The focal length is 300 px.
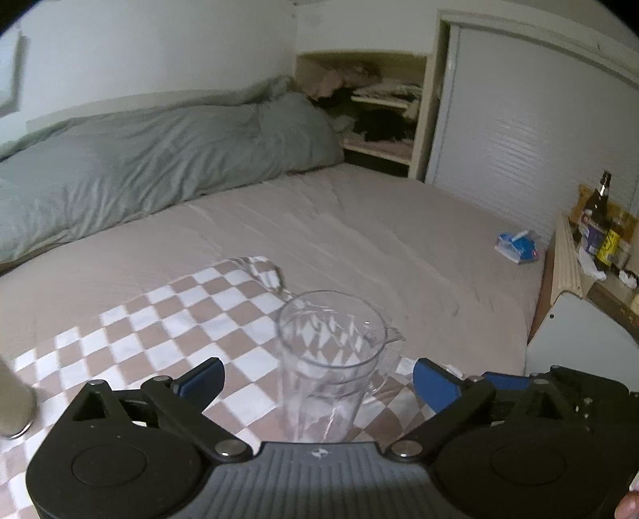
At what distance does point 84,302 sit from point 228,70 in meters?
1.244

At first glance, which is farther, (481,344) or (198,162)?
(198,162)

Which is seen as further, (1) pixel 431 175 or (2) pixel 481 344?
(1) pixel 431 175

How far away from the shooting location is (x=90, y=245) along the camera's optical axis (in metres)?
0.628

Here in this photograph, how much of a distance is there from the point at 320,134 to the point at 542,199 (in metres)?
0.992

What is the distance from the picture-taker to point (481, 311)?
0.518 metres

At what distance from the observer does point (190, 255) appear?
62.3 centimetres

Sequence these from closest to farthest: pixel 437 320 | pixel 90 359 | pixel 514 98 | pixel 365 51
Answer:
pixel 90 359 → pixel 437 320 → pixel 514 98 → pixel 365 51

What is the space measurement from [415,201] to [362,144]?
1.796ft

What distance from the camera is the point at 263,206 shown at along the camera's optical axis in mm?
879

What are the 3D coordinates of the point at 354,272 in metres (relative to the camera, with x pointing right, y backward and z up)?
(0.073, -0.620, 0.038)

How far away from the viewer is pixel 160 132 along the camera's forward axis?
2.809ft

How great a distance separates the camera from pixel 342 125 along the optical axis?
140.6 cm

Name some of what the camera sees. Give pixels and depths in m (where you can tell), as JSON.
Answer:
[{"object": "clear cup", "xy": [332, 359]}, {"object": "checked cloth", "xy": [160, 319], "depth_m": 0.340}]

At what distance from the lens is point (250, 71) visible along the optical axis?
116.1 centimetres

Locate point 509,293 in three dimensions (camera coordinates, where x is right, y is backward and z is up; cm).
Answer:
(42.7, -57.4, -0.7)

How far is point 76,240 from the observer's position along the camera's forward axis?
0.643 metres

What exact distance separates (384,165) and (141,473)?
1.467m
